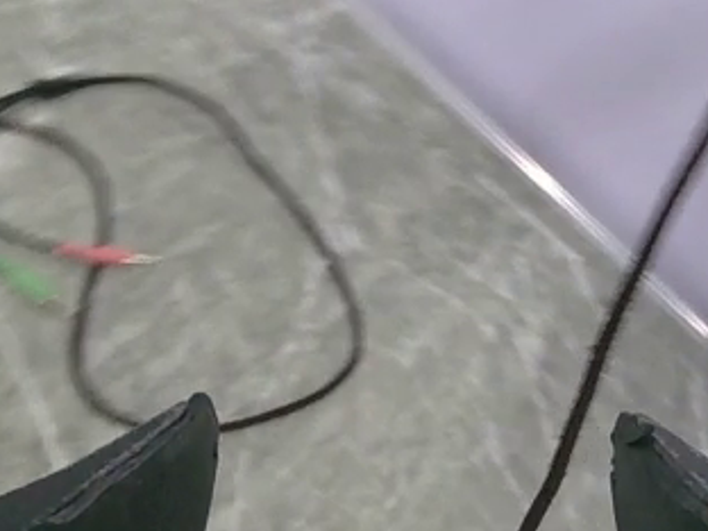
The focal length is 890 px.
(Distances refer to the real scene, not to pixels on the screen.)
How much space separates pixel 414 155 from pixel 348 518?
291mm

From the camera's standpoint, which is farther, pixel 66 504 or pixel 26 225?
pixel 26 225

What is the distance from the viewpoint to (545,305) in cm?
60.7

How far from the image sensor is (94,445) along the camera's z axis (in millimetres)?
419

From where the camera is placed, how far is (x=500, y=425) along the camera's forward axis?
1.723 feet

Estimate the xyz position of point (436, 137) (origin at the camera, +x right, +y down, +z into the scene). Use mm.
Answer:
(63, -95, 670)

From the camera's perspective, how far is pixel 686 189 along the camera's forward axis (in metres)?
0.690

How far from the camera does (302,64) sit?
2.150 ft

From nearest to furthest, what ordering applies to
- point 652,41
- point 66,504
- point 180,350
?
1. point 66,504
2. point 180,350
3. point 652,41

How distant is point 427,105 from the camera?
2.265 feet

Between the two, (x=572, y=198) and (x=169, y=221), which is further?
(x=572, y=198)

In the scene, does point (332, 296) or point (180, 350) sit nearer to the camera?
point (180, 350)

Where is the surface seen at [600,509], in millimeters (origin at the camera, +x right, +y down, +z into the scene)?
(149, 147, 517)

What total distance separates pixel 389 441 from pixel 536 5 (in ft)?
1.278

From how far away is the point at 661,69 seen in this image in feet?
2.169

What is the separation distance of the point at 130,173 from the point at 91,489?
0.440 meters

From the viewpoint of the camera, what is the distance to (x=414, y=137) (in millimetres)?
658

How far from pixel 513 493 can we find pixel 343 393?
114 millimetres

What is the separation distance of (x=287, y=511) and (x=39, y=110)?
270 mm

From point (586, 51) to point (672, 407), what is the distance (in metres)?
0.285

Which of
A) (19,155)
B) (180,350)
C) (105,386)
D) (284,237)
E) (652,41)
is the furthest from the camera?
(652,41)

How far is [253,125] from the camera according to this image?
0.595 m

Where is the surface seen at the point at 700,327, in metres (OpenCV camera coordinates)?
(0.281, 0.050, 0.695)
